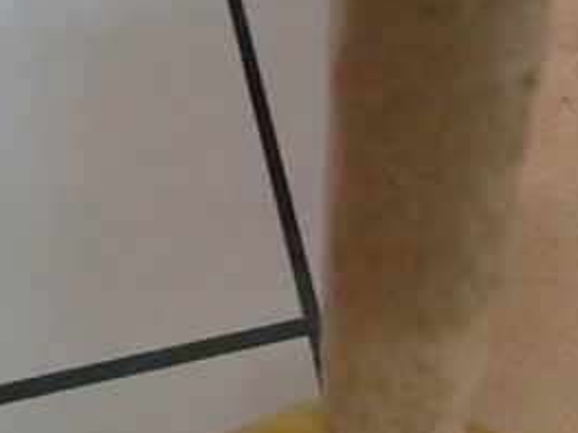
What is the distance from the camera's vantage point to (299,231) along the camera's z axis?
19.5 centimetres

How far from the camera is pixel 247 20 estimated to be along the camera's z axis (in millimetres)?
214

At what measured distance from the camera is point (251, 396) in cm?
18.2

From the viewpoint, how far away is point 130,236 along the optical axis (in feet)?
0.631

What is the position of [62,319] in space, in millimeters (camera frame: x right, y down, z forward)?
(-46, 21, 185)

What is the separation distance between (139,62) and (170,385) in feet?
0.251

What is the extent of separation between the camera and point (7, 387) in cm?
18.0

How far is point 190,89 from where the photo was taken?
206 millimetres

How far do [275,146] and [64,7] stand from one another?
63 mm

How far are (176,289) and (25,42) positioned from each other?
0.234ft

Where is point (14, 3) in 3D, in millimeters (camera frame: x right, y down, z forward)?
(-67, -52, 211)

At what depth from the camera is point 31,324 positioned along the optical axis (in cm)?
18.4

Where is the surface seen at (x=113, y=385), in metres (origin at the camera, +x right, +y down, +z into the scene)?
(-0.035, 0.034, 0.181)

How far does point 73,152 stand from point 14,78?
0.024 m

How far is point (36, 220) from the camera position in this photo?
0.631 feet

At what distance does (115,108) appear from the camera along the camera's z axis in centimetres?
20.3

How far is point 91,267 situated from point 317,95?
0.065m
